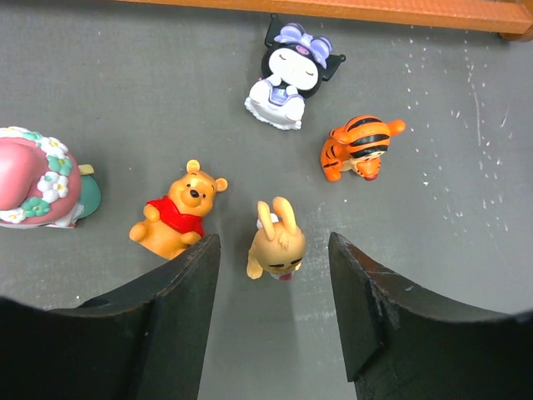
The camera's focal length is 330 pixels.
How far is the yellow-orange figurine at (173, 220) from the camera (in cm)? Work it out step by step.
Physical size ≈ 4.6 cm
Endpoints: (154, 253), (203, 171)
Size in pixels = √((203 - 154)² + (253 - 171)²) = 96 px
Distance = focal length × physical size / size in pixels = 330 × 4.6 / 96 = 15.8 cm
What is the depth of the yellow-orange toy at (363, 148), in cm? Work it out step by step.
Physical size ≈ 3.0 cm
Endpoints: (363, 115), (363, 177)
Size in pixels = 177 - 115 = 62 px
Distance = focal length × physical size / size in pixels = 330 × 3.0 / 62 = 16.0 cm
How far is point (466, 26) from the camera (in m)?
0.208
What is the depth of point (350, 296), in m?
0.108
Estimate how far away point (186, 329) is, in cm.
9.8
